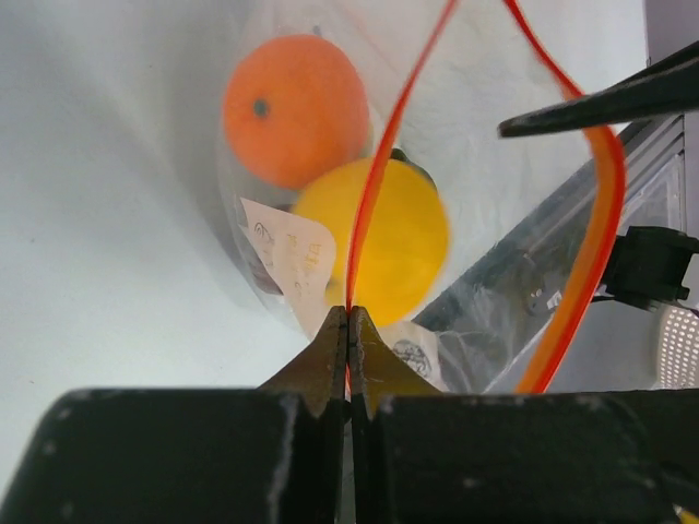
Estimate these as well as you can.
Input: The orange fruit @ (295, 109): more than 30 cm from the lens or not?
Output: no
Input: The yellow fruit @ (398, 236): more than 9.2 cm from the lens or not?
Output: yes
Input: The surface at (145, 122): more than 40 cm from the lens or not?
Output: no
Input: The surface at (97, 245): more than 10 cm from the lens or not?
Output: yes
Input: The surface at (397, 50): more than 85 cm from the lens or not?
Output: no
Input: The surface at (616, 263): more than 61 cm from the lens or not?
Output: no
